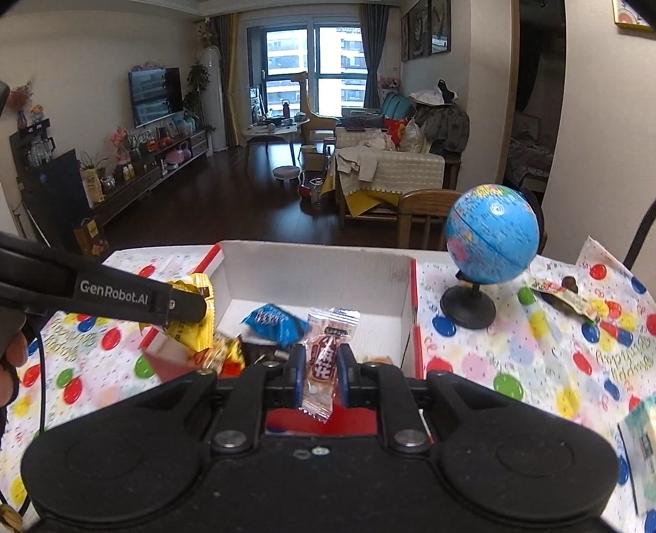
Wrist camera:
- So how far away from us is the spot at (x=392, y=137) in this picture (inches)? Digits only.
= 78.7
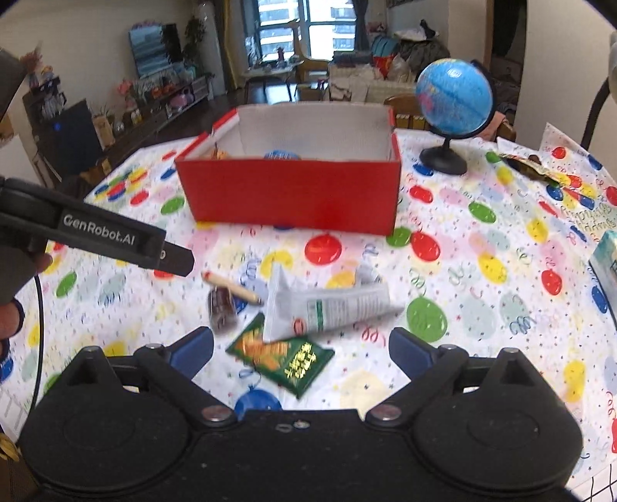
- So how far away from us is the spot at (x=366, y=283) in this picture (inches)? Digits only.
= 10.2
